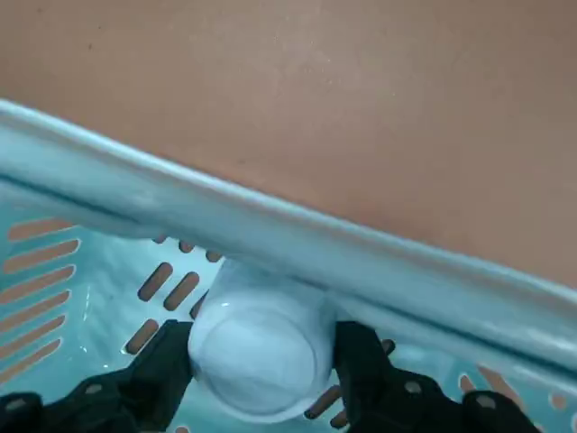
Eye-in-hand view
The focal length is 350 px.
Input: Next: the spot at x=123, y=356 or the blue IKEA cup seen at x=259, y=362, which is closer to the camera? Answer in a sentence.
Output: The nearer one is the blue IKEA cup seen at x=259, y=362.
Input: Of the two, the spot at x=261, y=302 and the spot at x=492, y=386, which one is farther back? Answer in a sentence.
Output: The farther one is the spot at x=492, y=386.
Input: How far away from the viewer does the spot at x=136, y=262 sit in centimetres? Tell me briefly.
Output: Around 22cm.
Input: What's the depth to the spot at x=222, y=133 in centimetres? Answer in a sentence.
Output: The depth is 20cm.
